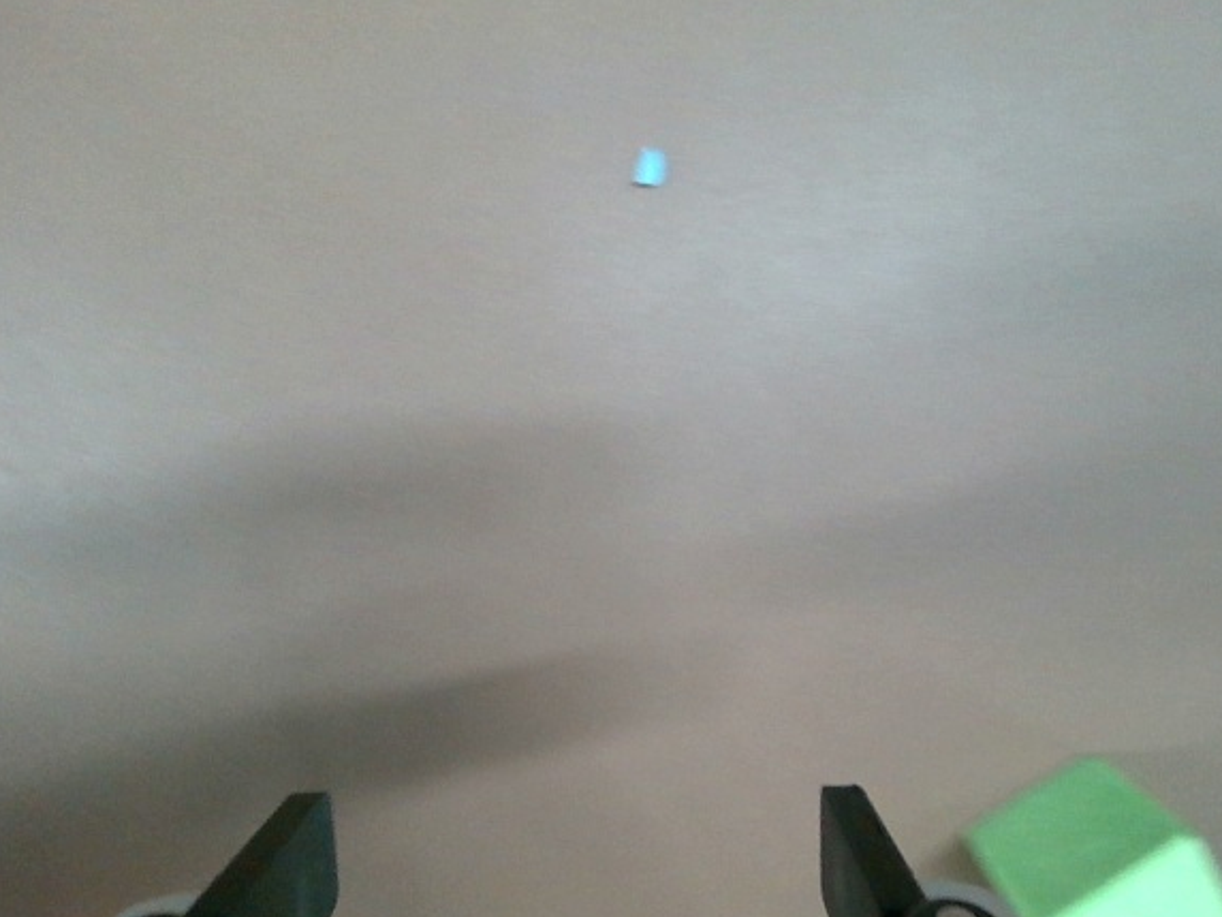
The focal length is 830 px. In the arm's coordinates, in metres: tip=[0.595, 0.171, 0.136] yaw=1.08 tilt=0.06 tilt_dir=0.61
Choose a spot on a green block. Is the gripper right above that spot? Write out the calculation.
Green block: pixel (1084, 851)
Spot straight below the gripper: (581, 607)
Error right in the picture ≈ 0.179 m
Error up in the picture ≈ -0.089 m
Picture right, in the arm's axes = (cos(yaw), sin(yaw)) = (cos(1.08), sin(1.08)) = (0.471, 0.882)
Picture up, in the arm's axes = (-sin(yaw), cos(yaw)) = (-0.882, 0.471)
Move = error right × picture right + error up × picture up = 0.179 × (0.471, 0.882) + (-0.089) × (-0.882, 0.471) = (0.163, 0.116) m
Goal = tip + move = (0.595, 0.171) + (0.163, 0.116) = (0.758, 0.287) m
Length of the move = √(0.163² + 0.116²) = 0.200 m
Lined up (within 0.02 m)? 0.200 ≥ 0.02, so no
